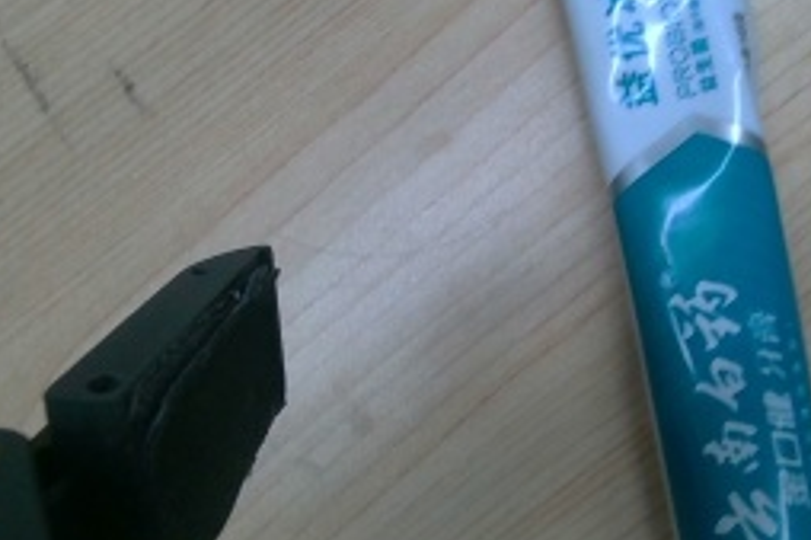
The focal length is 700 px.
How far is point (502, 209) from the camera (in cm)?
16.2
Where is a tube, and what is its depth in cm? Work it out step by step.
Location: (707, 276)
Edges: (623, 257), (784, 232)
Size in pixels = sqrt((784 - 623)^2 + (257 - 232)^2) = 163 px
Physical size: about 3.2 cm
Depth = focal length * physical size / size in pixels = 700 * 3.2 / 163 = 13.7 cm
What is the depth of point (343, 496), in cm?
16.3
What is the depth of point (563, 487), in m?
0.157
